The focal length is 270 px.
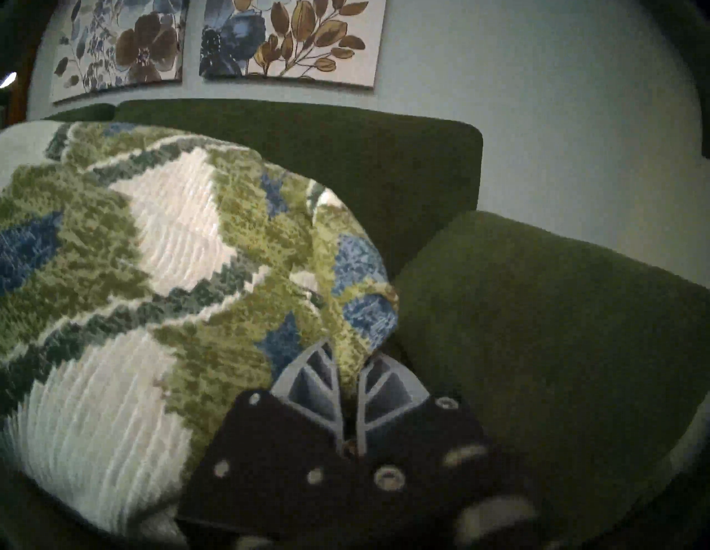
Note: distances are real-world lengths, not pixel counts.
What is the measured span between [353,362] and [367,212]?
0.515 meters

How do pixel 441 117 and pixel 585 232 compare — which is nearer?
pixel 441 117

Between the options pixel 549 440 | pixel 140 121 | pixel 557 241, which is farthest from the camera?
pixel 140 121

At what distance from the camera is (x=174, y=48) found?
0.768 meters

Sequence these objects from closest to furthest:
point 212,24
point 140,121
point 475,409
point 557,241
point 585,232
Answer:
point 475,409 → point 557,241 → point 140,121 → point 212,24 → point 585,232

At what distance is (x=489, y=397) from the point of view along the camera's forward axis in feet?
0.783

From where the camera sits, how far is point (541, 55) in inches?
29.32

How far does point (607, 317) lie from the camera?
19.9 cm

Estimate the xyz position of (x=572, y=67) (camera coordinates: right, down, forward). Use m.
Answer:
(0.809, -0.749, 0.744)

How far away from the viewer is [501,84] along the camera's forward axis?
811 millimetres

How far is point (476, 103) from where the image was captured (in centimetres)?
84.9

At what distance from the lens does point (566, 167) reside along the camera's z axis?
0.916 m

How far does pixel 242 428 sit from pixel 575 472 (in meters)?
0.234

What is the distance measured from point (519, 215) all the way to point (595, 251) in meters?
0.878

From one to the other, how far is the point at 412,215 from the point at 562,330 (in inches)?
16.30

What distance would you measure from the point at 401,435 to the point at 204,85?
1.193 metres

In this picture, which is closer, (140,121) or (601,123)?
(140,121)

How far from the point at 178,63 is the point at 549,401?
1.309m

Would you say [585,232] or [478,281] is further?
[585,232]

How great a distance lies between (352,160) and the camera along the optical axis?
0.586 meters

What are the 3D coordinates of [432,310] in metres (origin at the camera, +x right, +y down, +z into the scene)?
(0.113, 0.053, 0.370)

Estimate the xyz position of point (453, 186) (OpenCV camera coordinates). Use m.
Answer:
(0.238, -0.199, 0.604)

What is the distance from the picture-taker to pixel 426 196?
0.592 metres
